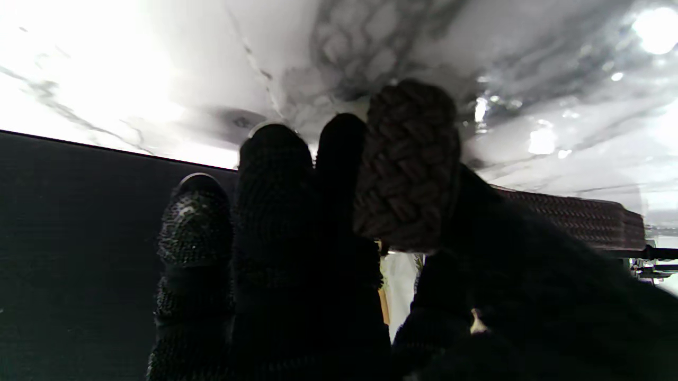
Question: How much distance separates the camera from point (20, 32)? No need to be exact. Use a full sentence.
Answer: Seen from the camera, point (20, 32) lies at a depth of 2 in.

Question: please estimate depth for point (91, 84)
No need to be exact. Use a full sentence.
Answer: The distance between the camera and point (91, 84) comes out to 3 in.

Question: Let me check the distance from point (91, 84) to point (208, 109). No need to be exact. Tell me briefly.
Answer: The distance of point (91, 84) from point (208, 109) is about 1 in.

